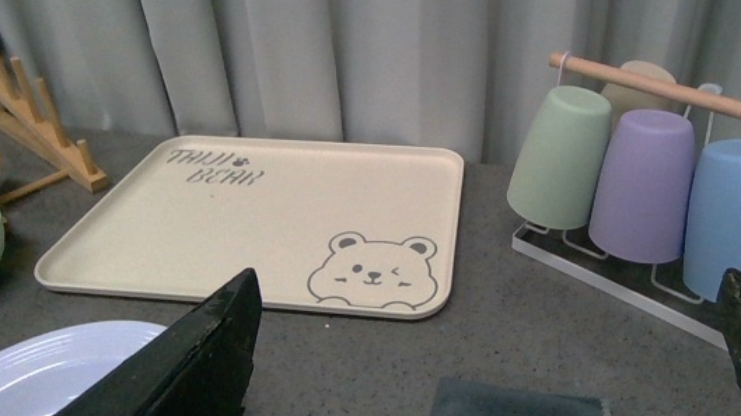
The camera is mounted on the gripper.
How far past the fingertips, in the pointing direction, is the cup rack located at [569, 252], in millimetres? 336 millimetres
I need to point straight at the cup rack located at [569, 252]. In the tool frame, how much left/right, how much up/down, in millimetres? 120 millimetres to the right and 272 millimetres down
